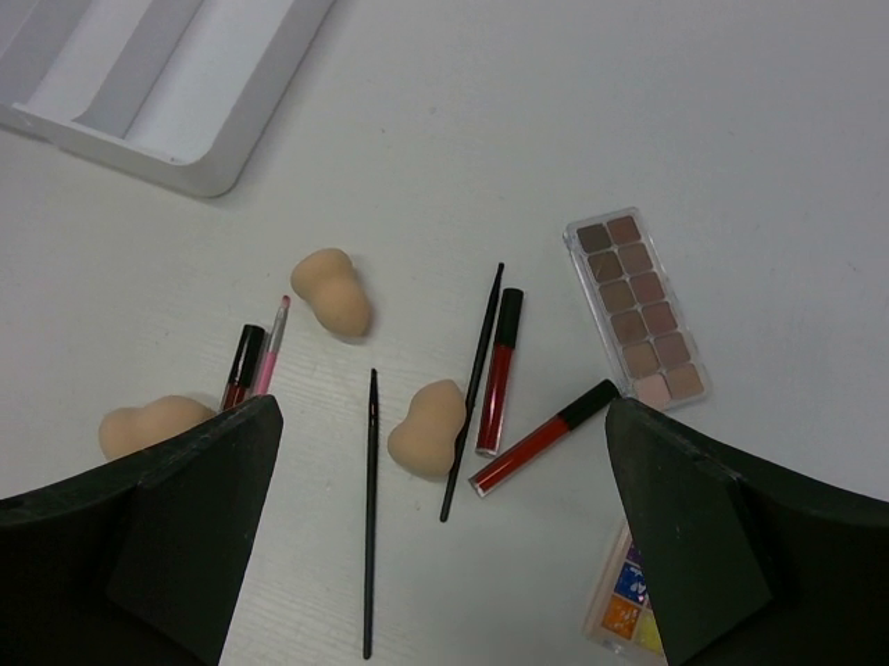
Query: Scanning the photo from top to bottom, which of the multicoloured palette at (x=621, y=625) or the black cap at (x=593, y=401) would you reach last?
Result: the multicoloured palette
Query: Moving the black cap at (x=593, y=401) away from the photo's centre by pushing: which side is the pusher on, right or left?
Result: left
